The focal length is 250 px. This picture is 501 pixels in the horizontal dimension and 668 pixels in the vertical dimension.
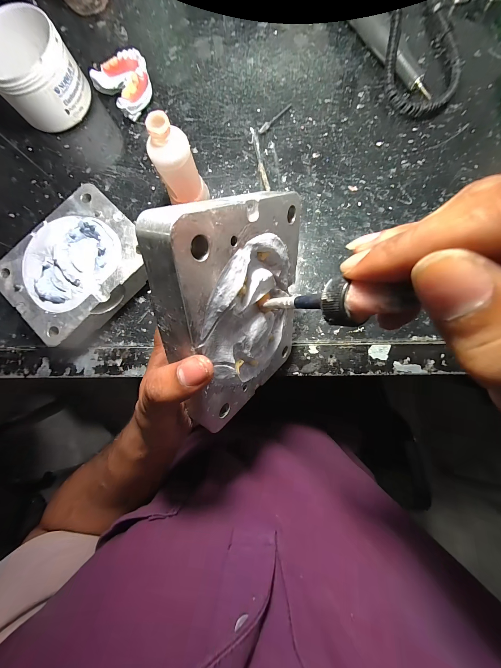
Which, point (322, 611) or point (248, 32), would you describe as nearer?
point (322, 611)

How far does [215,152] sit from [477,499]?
1.30m

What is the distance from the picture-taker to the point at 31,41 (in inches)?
10.19

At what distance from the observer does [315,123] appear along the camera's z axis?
28.2 centimetres

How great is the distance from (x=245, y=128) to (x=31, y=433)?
47.97 inches

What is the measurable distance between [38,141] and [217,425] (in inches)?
15.98

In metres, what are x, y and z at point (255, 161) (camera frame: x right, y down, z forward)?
(0.006, -0.196, 0.279)

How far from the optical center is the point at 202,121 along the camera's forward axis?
11.53 inches

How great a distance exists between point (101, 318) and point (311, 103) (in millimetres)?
338

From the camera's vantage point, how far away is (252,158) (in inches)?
11.08

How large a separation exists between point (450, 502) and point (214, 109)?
1.37 m

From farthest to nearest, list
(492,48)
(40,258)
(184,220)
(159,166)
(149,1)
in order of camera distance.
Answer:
(149,1) > (492,48) > (40,258) > (159,166) > (184,220)

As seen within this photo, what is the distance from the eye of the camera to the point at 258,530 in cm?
18.3

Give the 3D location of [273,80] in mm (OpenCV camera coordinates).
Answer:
(28, -303, 293)

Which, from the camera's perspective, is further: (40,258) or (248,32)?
(248,32)

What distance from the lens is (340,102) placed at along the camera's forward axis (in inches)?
11.14

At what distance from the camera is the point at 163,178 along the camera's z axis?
0.23m

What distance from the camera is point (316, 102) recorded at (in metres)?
0.28

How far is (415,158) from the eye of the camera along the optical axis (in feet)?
0.88

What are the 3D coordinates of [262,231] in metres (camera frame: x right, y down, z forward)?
(0.007, -0.059, 0.141)

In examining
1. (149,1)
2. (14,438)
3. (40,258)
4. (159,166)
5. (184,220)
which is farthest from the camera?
(14,438)

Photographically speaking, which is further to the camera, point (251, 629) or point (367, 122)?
point (367, 122)

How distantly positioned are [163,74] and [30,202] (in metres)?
0.23
